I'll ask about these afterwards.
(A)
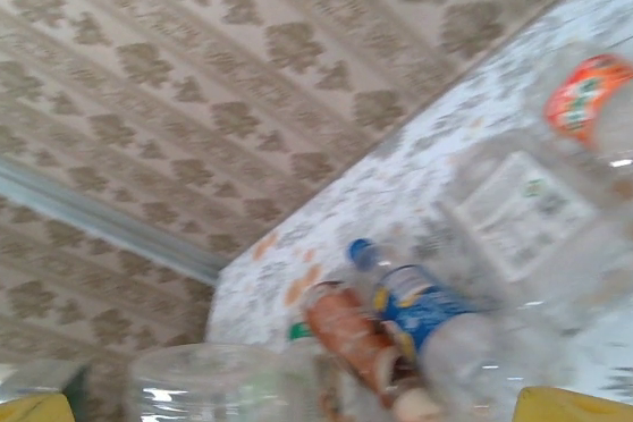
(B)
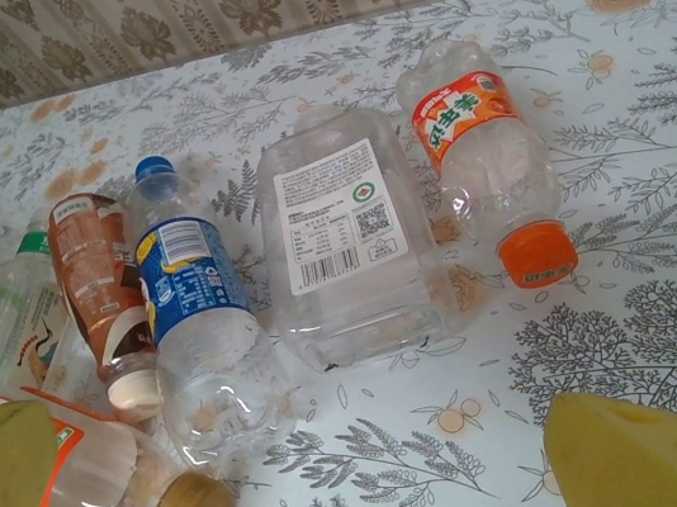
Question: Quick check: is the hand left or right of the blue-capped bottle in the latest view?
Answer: right

